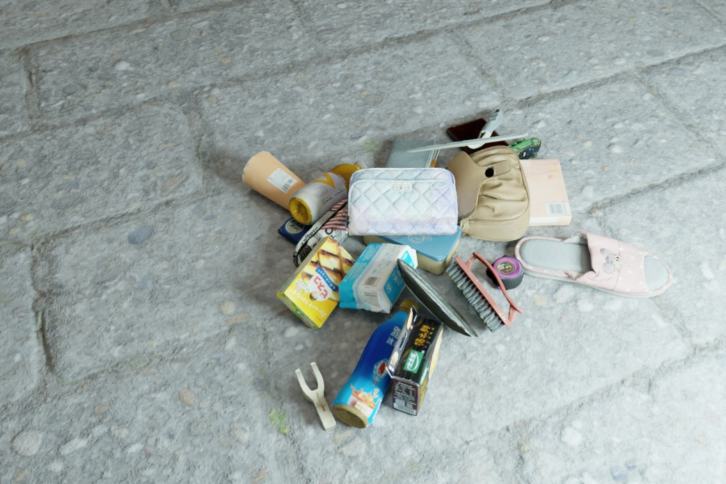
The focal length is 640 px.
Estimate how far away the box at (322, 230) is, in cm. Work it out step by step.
Opposite edges: (293, 263), (347, 212)
Physical span ≈ 13.3 cm
Apparent span = sqrt((347 - 293)^2 + (263 - 212)^2) = 74 px
Depth = focal length * physical span / apparent span = 640 * 13.3 / 74 = 115.0 cm
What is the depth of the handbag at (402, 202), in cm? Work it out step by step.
Opposite edges: (347, 201), (457, 201)
Physical span ≈ 19.1 cm
Apparent span = 457 - 347 = 110 px
Depth = focal length * physical span / apparent span = 640 * 19.1 / 110 = 111.1 cm
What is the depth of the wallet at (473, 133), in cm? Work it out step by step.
Opposite edges: (445, 130), (508, 144)
Physical span ≈ 13.5 cm
Apparent span = sqrt((508 - 445)^2 + (144 - 130)^2) = 65 px
Depth = focal length * physical span / apparent span = 640 * 13.5 / 65 = 132.9 cm
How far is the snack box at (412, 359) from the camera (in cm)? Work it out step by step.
Opposite edges: (428, 318), (396, 409)
Physical span ≈ 14.4 cm
Apparent span = sqrt((428 - 396)^2 + (409 - 318)^2) = 96 px
Depth = focal length * physical span / apparent span = 640 * 14.4 / 96 = 96.0 cm
